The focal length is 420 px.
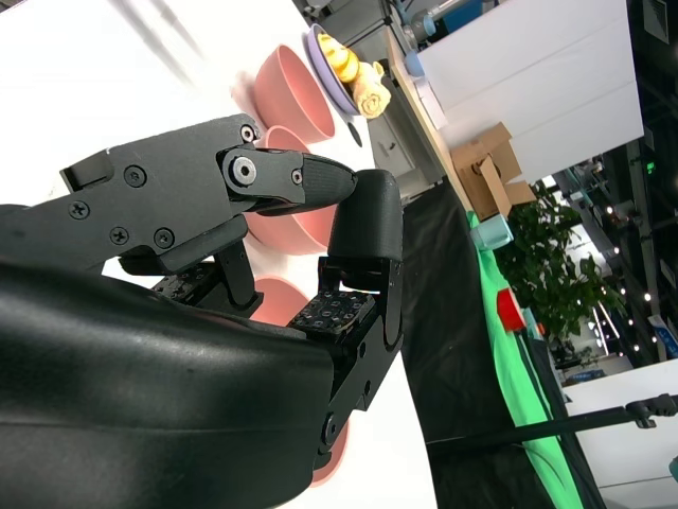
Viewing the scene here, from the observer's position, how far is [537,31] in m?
1.925

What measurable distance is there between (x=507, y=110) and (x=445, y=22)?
1.957ft

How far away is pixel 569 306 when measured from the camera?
3.306 m

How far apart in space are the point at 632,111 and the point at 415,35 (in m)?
1.219

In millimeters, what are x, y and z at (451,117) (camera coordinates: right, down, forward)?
(577, -735, 2188)

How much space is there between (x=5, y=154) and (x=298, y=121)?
1.011 ft

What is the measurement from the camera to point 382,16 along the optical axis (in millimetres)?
1933

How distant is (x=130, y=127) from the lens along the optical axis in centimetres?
29.5

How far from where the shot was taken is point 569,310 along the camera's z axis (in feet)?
10.816

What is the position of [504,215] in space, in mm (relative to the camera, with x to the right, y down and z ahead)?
(846, -216, 2167)

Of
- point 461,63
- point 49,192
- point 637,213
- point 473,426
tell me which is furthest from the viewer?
point 637,213

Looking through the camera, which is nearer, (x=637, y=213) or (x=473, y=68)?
(x=473, y=68)

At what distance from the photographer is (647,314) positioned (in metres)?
3.964

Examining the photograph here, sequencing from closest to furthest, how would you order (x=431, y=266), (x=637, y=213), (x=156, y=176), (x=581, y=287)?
(x=156, y=176), (x=431, y=266), (x=581, y=287), (x=637, y=213)

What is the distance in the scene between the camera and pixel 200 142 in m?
0.082

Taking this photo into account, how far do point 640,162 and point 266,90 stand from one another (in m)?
4.348

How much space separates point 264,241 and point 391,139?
5.551 feet

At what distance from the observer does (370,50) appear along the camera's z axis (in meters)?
1.985

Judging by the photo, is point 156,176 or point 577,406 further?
point 577,406

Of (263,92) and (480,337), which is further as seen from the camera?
(480,337)

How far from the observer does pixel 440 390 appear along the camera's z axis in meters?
0.919

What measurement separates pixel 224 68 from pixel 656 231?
4535 millimetres

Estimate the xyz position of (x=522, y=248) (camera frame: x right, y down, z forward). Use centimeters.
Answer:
(151.6, -7.3, 349.6)
